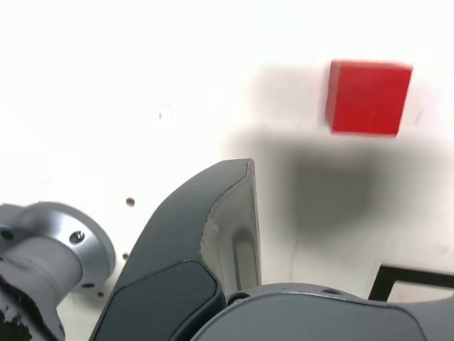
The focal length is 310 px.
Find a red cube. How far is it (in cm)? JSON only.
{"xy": [367, 91], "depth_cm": 17.4}
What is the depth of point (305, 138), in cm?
23.2
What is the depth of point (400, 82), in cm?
17.0
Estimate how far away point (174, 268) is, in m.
0.073
